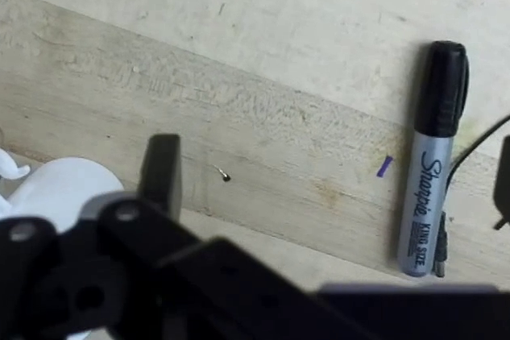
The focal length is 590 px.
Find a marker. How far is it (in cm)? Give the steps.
Position in the image: (428, 167)
Endpoints: (408, 274), (452, 42)
Apparent size = √((452 − 408)² + (274 − 42)²) = 236 px
Physical size ≈ 14.0 cm
Depth = focal length × physical size / apparent size = 590 × 14.0 / 236 = 35.0 cm
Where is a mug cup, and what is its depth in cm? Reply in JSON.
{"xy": [61, 192], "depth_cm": 30.1}
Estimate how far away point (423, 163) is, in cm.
32.8
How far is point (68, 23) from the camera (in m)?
0.327
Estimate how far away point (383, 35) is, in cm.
32.7
